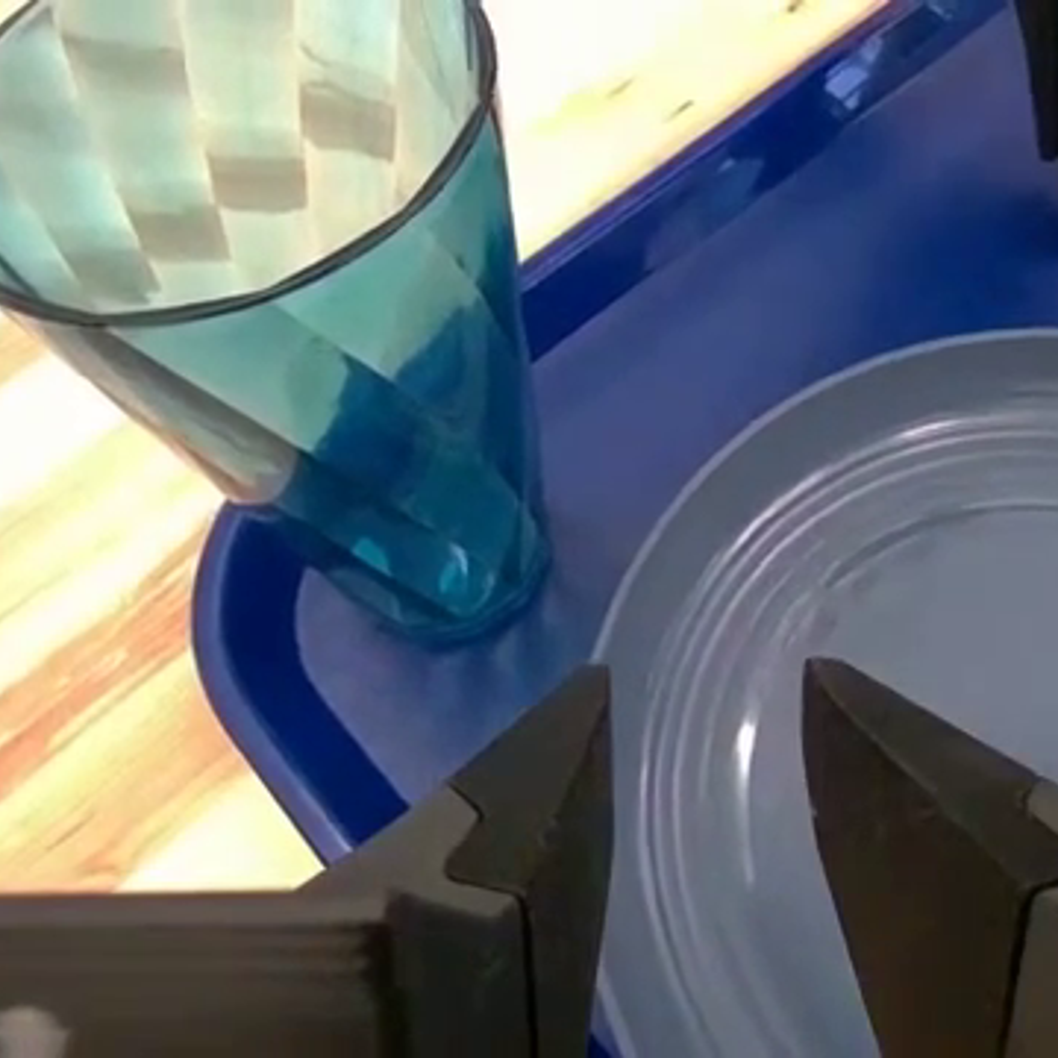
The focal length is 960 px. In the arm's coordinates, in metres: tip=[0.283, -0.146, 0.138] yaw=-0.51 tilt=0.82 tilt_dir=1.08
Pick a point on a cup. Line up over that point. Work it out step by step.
Cup: pixel (213, 189)
Going straight down, the gripper lands at: (672, 871)
Error right in the image ≈ -0.093 m
Error up in the image ≈ 0.120 m
Image right, in the arm's axes = (cos(yaw), sin(yaw)) = (cos(-0.51), sin(-0.51)) = (0.873, -0.488)
Image up, in the arm's axes = (-sin(yaw), cos(yaw)) = (0.488, 0.873)
Move = error right * image right + error up * image up = -0.093 * (0.873, -0.488) + 0.120 * (0.488, 0.873) = (-0.023, 0.150) m
Target = tip + move = (0.283, -0.146) + (-0.023, 0.150) = (0.260, 0.004) m
Distance to move = sqrt((-0.023)^2 + 0.150^2) = 0.152 m
Lined up before moving (within 0.02 m)? 0.152 >= 0.02, so no
